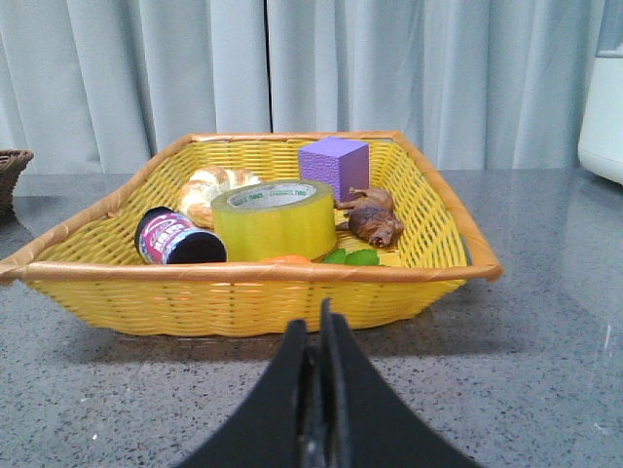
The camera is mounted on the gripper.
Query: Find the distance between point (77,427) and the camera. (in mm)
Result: 246mm
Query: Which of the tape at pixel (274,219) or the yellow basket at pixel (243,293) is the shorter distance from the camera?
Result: the yellow basket
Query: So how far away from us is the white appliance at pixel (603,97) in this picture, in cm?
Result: 60.6cm
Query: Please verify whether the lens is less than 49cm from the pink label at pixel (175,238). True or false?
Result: true
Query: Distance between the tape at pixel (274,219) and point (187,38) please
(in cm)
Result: 46.6cm
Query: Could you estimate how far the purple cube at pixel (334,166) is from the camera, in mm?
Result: 521mm
